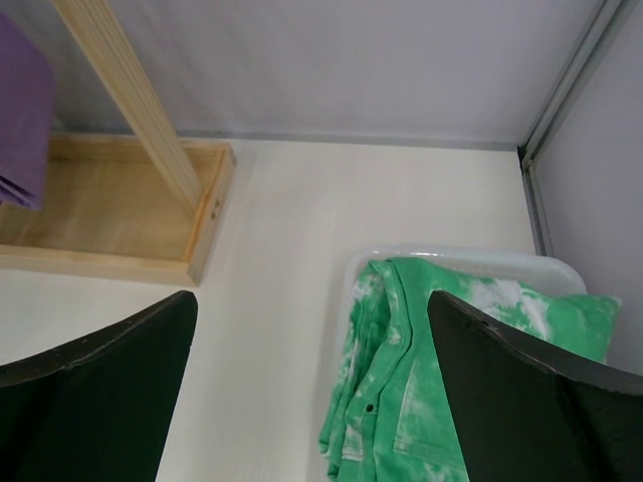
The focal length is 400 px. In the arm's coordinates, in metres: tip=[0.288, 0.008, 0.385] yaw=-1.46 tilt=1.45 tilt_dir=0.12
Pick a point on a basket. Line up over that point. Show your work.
Basket: pixel (463, 254)
Spot straight below the gripper: (329, 415)
Error right in the picture: about 0.159 m
Error up in the picture: about 0.174 m
Picture right, in the arm's axes = (cos(yaw), sin(yaw)) = (cos(-1.46), sin(-1.46)) = (0.111, -0.994)
Picture up, in the arm's axes = (-sin(yaw), cos(yaw)) = (0.994, 0.111)
Move = error right * picture right + error up * picture up = 0.159 * (0.111, -0.994) + 0.174 * (0.994, 0.111) = (0.191, -0.139) m
Target = tip + move = (0.288, 0.008) + (0.191, -0.139) = (0.479, -0.131) m
Length of the move = sqrt(0.191^2 + (-0.139)^2) = 0.236 m
Lined up before moving (within 0.02 m)? 0.236 >= 0.02, so no
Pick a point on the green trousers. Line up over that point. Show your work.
Green trousers: pixel (417, 387)
Spot straight below the gripper: (329, 415)
Error right in the picture: about 0.084 m
Error up in the picture: about 0.024 m
Picture right, in the arm's axes = (cos(yaw), sin(yaw)) = (cos(-1.46), sin(-1.46)) = (0.111, -0.994)
Picture up, in the arm's axes = (-sin(yaw), cos(yaw)) = (0.994, 0.111)
Move = error right * picture right + error up * picture up = 0.084 * (0.111, -0.994) + 0.024 * (0.994, 0.111) = (0.033, -0.081) m
Target = tip + move = (0.288, 0.008) + (0.033, -0.081) = (0.321, -0.073) m
Length of the move = sqrt(0.033^2 + (-0.081)^2) = 0.087 m
Lined up before moving (within 0.02 m)? 0.087 >= 0.02, so no
